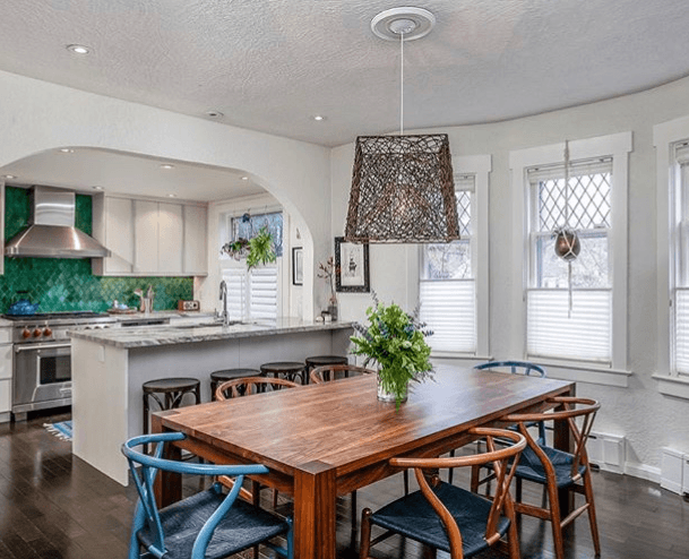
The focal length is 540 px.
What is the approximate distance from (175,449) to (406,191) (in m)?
1.60

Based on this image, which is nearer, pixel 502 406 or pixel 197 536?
pixel 197 536

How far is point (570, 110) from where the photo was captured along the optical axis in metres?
4.15

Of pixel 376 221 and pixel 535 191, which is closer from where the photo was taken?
pixel 376 221

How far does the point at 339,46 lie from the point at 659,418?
326cm

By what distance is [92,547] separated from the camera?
2.79 m

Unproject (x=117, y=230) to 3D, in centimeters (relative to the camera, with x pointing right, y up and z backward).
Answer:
(-299, 65, -710)

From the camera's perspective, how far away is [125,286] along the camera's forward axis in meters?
7.43

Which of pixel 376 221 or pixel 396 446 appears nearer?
pixel 396 446

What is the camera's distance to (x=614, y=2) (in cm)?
253

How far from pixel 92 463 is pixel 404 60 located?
11.7 ft

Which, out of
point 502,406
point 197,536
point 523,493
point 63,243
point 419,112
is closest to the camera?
point 197,536

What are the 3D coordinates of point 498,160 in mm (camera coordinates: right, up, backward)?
(1293, 1003, -4531)

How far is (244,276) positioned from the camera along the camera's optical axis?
7.46 meters

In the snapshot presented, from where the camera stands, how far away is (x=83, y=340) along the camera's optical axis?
4.12 m

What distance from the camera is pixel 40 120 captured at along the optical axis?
3.54m

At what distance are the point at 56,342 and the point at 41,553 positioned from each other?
3417 mm

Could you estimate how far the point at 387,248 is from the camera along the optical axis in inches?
198

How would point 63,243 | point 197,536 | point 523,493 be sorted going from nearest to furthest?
point 197,536
point 523,493
point 63,243

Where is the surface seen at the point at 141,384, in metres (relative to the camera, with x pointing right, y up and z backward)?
(-1.47, -0.76, -3.90)

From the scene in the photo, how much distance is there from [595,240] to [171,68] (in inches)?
128

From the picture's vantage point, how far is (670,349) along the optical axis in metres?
3.67

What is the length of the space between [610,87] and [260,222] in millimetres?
4700
